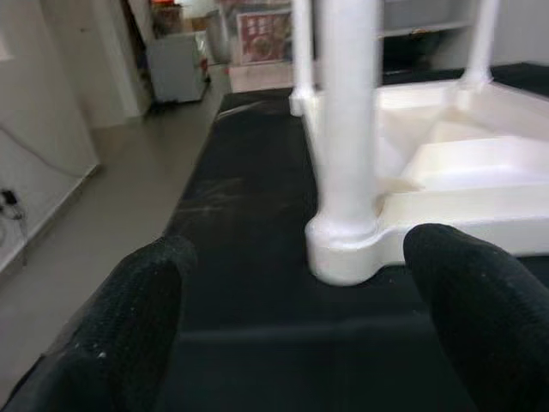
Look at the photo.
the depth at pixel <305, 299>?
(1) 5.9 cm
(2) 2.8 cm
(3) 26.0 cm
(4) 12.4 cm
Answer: 3
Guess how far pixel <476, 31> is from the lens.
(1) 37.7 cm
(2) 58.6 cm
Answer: 2
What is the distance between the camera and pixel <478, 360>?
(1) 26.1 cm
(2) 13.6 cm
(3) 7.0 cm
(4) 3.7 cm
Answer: 3
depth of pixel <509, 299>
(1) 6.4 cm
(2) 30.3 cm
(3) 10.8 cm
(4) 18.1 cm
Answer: 1
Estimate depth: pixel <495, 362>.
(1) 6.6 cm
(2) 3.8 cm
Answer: 1
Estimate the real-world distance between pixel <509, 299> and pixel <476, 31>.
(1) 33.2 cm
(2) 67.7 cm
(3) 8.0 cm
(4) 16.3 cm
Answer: 2
